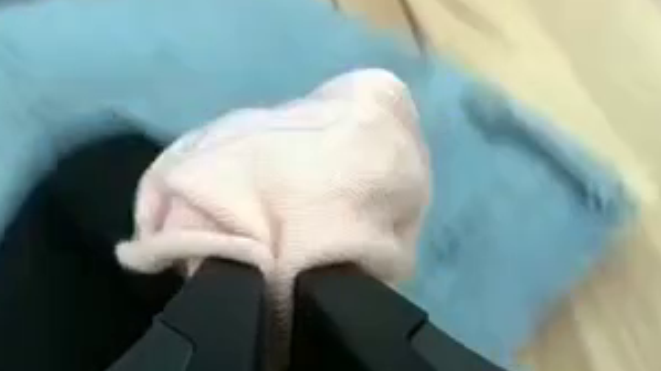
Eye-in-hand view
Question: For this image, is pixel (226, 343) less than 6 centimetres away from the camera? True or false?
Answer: false

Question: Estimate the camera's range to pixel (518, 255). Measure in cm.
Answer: 25.6

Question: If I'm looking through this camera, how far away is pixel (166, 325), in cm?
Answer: 7.4

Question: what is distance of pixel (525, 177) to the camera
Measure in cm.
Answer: 26.6

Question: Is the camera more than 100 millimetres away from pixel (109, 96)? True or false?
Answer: true

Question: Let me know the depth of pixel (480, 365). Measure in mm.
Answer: 70

